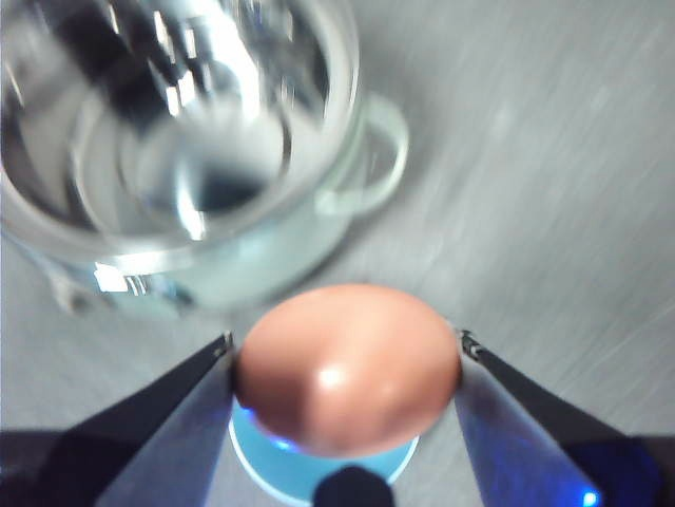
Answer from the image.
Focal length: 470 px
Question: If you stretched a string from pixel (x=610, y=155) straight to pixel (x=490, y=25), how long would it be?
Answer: A string stretched from pixel (x=610, y=155) to pixel (x=490, y=25) would measure 6.2 inches.

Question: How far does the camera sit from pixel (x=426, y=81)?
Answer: Relative to the camera, pixel (x=426, y=81) sits at a depth of 16.4 inches.

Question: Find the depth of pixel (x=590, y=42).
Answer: The depth of pixel (x=590, y=42) is 16.5 inches.

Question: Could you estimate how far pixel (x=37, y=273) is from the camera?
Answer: From the viewpoint of this photo, pixel (x=37, y=273) is 15.1 inches away.

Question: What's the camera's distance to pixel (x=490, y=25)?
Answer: The range from the camera to pixel (x=490, y=25) is 17.0 inches.

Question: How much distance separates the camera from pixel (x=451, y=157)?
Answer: Looking through the camera, pixel (x=451, y=157) is about 15.6 inches away.

